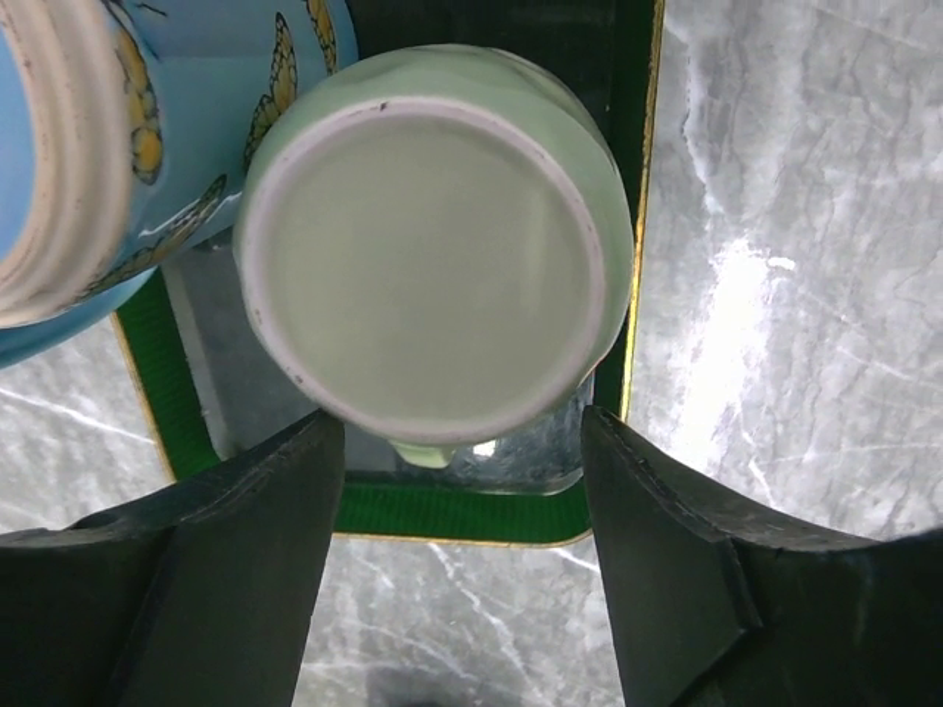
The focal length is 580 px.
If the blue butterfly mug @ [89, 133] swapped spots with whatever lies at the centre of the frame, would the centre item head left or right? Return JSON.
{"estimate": "left"}
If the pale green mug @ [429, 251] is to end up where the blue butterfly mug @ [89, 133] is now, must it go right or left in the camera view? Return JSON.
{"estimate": "left"}
